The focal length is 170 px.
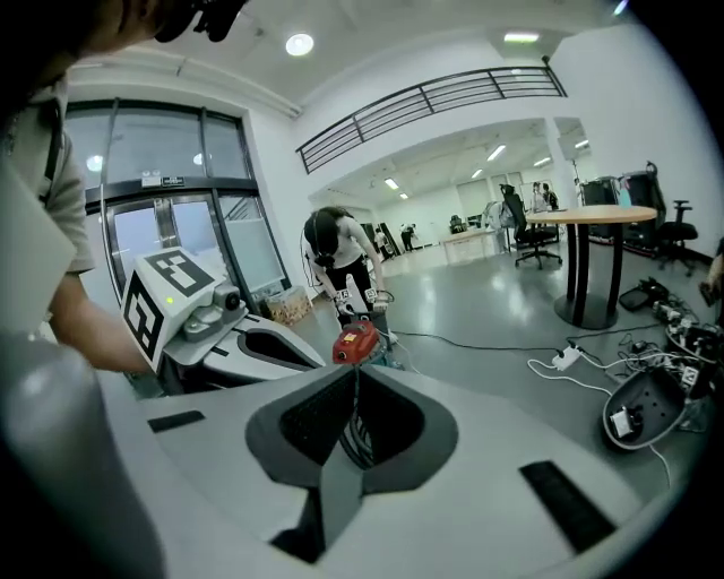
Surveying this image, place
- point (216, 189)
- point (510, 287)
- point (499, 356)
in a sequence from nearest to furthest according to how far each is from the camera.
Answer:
point (499, 356) → point (510, 287) → point (216, 189)

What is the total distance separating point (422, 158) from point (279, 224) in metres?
3.423

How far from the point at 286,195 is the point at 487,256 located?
4.218 metres

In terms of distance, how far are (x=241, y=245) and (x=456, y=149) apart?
15.767 feet

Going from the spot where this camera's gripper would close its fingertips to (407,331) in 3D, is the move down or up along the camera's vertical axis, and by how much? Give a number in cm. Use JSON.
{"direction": "down", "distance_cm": 39.5}

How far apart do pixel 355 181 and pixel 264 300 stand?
341.8cm

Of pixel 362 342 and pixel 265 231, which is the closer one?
pixel 362 342

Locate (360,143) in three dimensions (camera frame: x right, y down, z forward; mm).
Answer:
(61, -2940, 2989)

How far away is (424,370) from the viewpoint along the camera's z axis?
101.3cm

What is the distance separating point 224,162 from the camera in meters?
2.311

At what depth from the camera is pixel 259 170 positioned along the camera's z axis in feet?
8.853

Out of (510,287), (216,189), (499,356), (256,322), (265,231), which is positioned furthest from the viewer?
(265,231)

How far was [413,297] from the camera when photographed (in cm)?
222.3

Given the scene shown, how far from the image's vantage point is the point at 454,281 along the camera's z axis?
7.551ft

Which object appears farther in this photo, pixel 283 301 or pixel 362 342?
pixel 283 301

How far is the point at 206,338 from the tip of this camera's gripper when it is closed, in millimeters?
112

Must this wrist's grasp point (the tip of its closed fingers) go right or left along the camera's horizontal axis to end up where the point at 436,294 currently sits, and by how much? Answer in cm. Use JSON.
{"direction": "right", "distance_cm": 101.6}

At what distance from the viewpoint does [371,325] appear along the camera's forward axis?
961 millimetres

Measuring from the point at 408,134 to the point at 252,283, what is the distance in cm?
393.5

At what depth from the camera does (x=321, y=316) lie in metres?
2.696

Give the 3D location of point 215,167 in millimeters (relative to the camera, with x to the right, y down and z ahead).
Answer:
(-2514, -2047, 2148)

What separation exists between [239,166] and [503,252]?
213.86 inches

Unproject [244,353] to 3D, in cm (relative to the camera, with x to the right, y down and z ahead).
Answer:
(-8.9, 5.5, 11.5)

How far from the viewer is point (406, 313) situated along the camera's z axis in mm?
1855

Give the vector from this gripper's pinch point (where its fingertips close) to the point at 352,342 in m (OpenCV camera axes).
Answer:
(-0.019, 0.253, 0.750)

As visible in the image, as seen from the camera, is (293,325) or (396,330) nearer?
(396,330)

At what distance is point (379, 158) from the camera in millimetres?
2892
